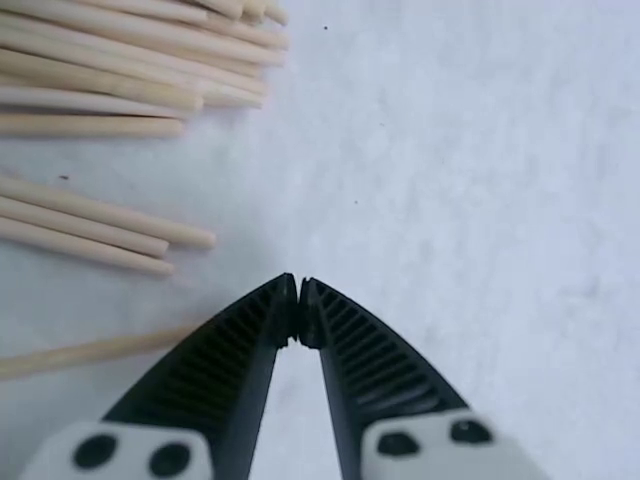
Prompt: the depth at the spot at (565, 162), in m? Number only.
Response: 0.207

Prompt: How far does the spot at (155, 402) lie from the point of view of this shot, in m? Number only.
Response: 0.090

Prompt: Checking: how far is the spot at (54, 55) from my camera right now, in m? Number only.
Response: 0.144

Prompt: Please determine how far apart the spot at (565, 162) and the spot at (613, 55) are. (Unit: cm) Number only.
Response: 6.2

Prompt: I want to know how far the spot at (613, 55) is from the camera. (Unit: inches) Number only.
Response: 8.6

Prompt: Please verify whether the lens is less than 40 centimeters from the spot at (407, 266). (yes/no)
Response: Yes.

